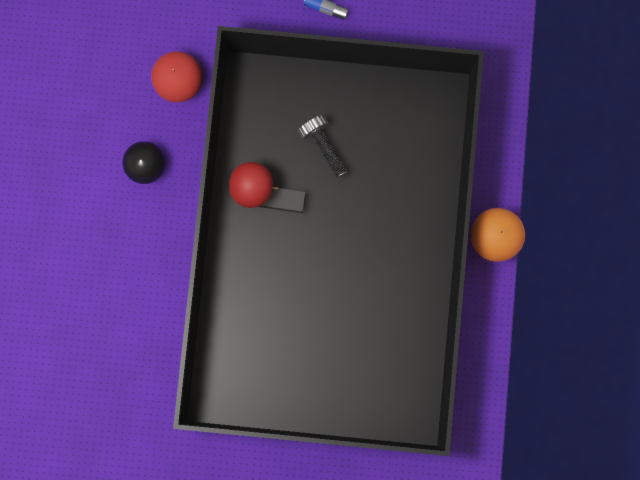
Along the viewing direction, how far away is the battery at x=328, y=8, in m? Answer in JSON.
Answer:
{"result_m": 1.87}
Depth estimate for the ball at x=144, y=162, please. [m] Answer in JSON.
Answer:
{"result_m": 1.80}
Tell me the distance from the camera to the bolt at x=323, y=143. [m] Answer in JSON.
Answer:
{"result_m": 1.83}
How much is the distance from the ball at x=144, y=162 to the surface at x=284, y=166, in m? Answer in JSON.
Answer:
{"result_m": 0.22}
